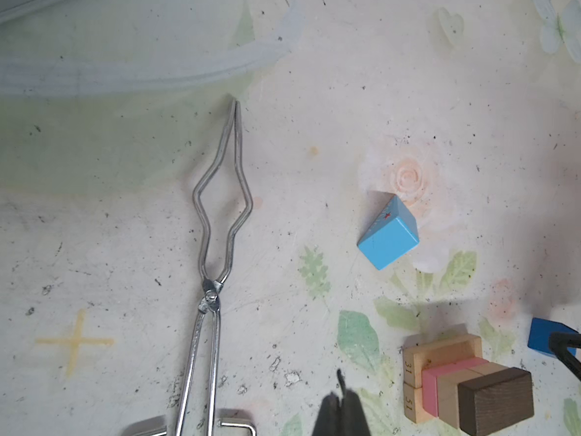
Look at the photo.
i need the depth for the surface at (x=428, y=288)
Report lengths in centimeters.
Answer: approximately 26.9 centimeters
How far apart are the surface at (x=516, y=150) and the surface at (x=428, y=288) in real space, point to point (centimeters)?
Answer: approximately 17.9 centimeters
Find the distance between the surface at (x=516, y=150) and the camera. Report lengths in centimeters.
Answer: approximately 32.0 centimeters
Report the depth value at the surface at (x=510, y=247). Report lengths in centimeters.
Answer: approximately 30.5 centimeters
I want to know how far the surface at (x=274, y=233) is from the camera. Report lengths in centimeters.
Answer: approximately 23.3 centimeters
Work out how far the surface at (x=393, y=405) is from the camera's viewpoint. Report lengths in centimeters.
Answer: approximately 24.9 centimeters
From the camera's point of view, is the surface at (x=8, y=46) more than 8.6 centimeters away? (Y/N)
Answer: Y
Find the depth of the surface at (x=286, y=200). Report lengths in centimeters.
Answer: approximately 23.8 centimeters
